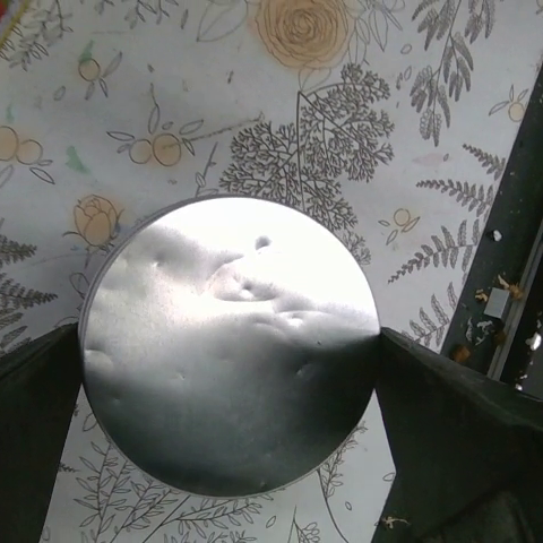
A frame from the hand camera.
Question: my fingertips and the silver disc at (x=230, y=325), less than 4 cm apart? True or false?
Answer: true

